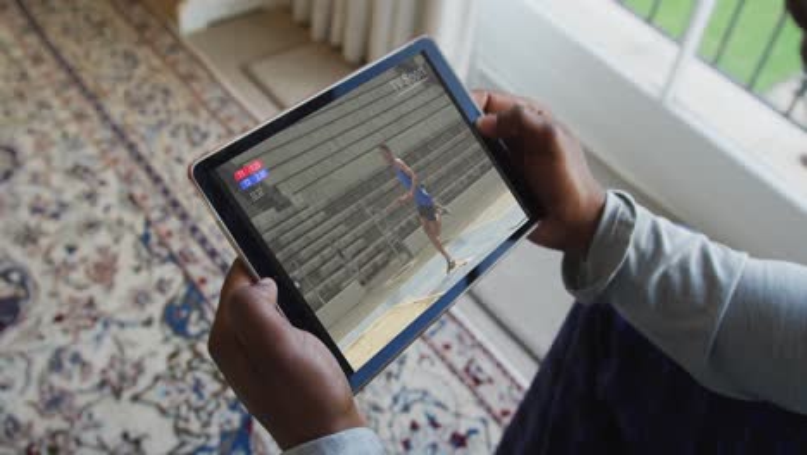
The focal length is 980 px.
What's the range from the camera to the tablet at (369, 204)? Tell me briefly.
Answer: From the viewpoint of this photo, the tablet at (369, 204) is 66.6 cm away.
